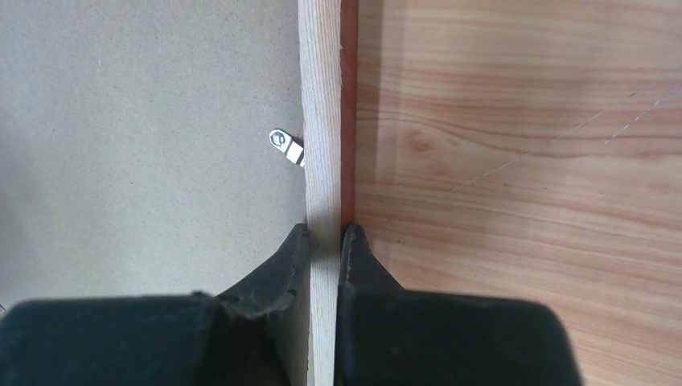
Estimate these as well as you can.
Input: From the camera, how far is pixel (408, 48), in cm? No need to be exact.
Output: That's 12 centimetres.
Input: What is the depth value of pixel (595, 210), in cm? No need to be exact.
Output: It's about 12 centimetres away.
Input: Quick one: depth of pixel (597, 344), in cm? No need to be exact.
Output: 14 centimetres from the camera.
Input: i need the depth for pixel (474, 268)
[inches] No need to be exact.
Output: Its depth is about 6 inches.
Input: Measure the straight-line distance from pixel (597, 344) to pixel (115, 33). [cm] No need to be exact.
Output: About 24 centimetres, straight-line.
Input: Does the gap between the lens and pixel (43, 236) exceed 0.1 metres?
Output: Yes.
